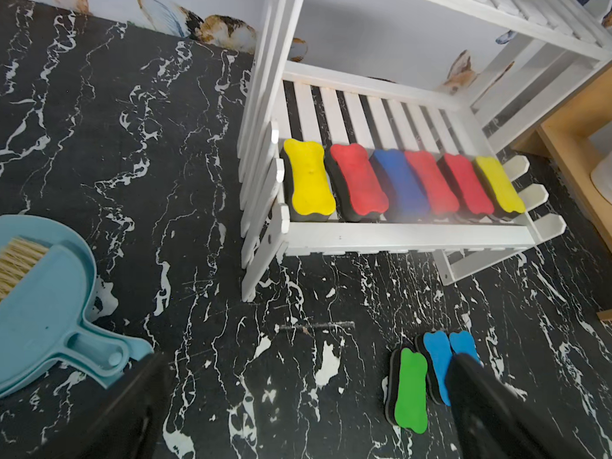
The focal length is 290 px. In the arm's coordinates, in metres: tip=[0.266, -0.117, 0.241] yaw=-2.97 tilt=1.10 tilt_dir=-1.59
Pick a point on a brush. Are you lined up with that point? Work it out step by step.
Brush: pixel (4, 268)
Spot straight below the gripper: (227, 399)
Gap right in the image ≈ -0.210 m
Gap up in the image ≈ 0.091 m
Image right, in the arm's axes = (cos(yaw), sin(yaw)) = (cos(-2.97), sin(-2.97)) = (-0.985, -0.171)
Image up, in the arm's axes = (-sin(yaw), cos(yaw)) = (0.171, -0.985)
Move = gap right · image right + gap up · image up = -0.210 · (-0.985, -0.171) + 0.091 · (0.171, -0.985) = (0.222, -0.054) m
Goal = tip + move = (0.266, -0.117) + (0.222, -0.054) = (0.488, -0.171) m
Distance to move = √(0.222² + (-0.054)²) = 0.228 m
Lined up (within 0.02 m)? 0.228 ≥ 0.02, so no
